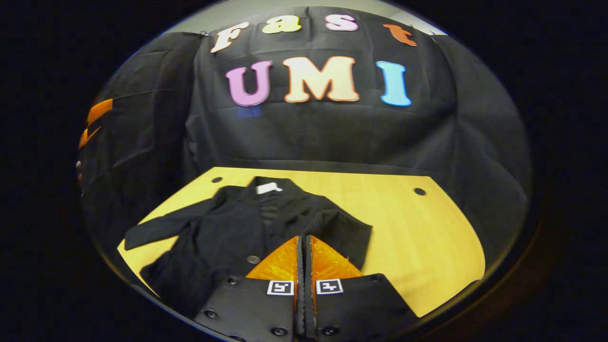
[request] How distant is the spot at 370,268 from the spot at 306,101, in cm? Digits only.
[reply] 80.0
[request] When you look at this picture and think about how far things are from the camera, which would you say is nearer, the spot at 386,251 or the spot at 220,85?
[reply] spot at 386,251
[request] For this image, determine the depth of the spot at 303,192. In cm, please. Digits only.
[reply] 50.5
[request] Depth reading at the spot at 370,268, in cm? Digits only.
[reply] 24.7
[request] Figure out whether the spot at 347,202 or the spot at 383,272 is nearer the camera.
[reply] spot at 383,272
